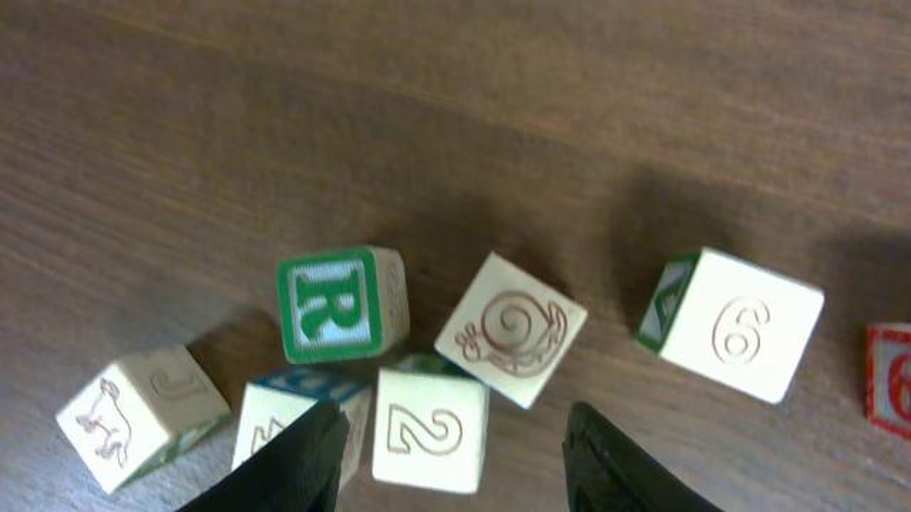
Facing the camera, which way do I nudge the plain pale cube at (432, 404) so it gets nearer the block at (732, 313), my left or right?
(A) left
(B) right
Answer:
A
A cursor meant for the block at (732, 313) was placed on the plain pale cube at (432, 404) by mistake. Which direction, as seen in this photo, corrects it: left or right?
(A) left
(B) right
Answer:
B
